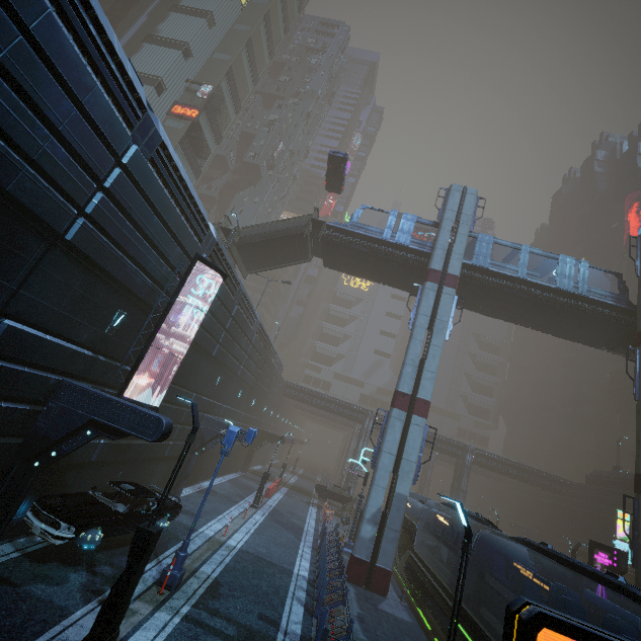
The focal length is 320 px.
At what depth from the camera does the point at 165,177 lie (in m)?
11.9

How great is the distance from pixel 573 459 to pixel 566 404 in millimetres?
10187

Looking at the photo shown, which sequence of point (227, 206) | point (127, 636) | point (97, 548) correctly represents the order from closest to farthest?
1. point (127, 636)
2. point (97, 548)
3. point (227, 206)

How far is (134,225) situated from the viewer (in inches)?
424

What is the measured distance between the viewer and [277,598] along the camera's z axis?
40.4 ft

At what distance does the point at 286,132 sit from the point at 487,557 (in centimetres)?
6405

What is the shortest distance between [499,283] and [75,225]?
24922mm

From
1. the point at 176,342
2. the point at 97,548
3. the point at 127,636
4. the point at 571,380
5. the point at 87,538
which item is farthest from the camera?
the point at 571,380

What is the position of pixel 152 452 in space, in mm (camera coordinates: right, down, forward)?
(-8458, 6616, 16230)

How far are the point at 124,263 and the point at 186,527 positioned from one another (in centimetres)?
1302

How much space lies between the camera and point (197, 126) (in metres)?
37.5

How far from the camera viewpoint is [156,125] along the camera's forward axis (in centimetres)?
1126

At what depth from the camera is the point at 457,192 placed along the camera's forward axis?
82.4 feet

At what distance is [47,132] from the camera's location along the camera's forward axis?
7338mm

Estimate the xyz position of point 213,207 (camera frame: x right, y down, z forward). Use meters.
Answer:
(-18.25, -19.23, 55.02)

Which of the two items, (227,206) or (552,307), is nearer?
(552,307)

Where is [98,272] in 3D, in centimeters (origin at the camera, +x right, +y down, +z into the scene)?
(-692, -148, 1009)

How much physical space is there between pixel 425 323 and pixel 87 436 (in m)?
18.4

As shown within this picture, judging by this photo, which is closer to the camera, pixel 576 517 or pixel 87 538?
pixel 87 538

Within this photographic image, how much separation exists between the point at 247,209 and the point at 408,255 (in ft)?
119

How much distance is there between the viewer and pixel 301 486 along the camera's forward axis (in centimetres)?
4180

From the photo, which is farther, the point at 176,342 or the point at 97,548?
the point at 176,342

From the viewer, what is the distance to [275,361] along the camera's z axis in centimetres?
3831
